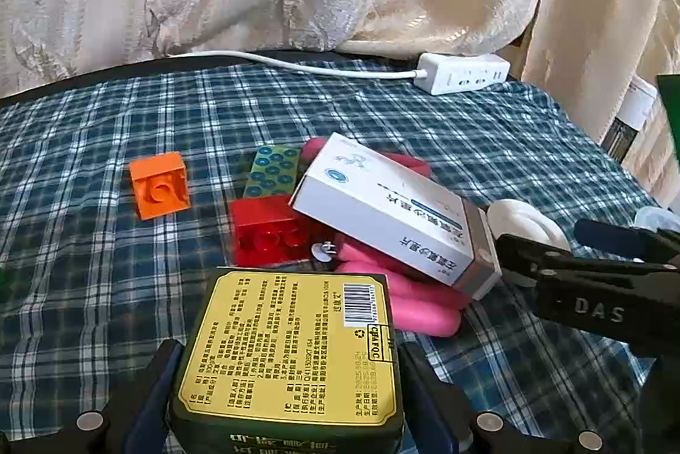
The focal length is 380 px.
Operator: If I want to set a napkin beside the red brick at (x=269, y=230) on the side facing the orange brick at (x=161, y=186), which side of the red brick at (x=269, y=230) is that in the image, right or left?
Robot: Left.
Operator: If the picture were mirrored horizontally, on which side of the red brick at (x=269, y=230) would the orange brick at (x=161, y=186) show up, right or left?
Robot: Right.
